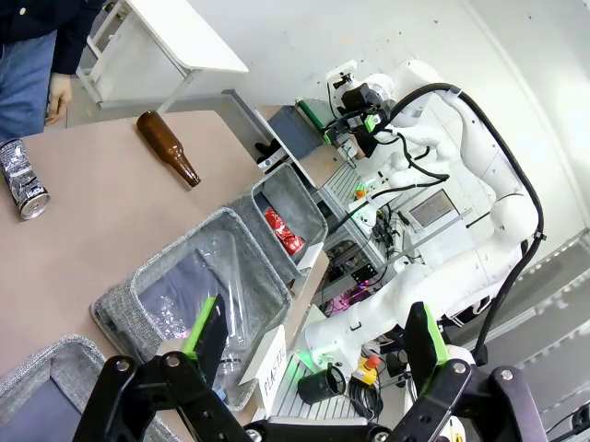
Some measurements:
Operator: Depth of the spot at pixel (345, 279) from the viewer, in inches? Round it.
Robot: 69 in
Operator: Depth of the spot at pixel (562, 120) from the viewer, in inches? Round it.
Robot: 82 in
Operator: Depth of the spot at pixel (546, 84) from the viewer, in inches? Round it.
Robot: 80 in
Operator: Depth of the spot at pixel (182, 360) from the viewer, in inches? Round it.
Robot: 4 in
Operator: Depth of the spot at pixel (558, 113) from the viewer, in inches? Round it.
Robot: 82 in
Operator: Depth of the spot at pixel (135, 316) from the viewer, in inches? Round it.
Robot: 13 in
